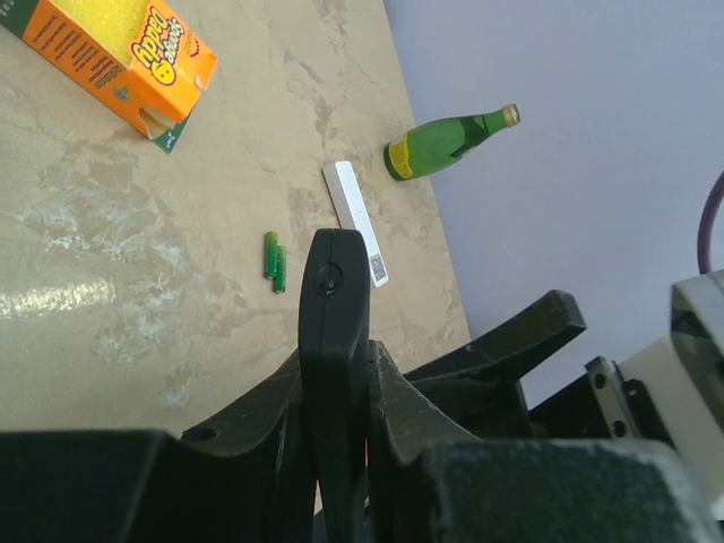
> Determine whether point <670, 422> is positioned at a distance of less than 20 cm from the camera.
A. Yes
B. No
A
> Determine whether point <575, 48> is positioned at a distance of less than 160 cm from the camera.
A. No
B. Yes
B
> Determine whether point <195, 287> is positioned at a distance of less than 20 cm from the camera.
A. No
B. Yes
A
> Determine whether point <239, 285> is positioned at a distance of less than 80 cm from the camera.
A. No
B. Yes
B
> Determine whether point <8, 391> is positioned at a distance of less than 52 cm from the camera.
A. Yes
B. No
A
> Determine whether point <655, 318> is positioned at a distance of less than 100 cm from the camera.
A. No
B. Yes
B
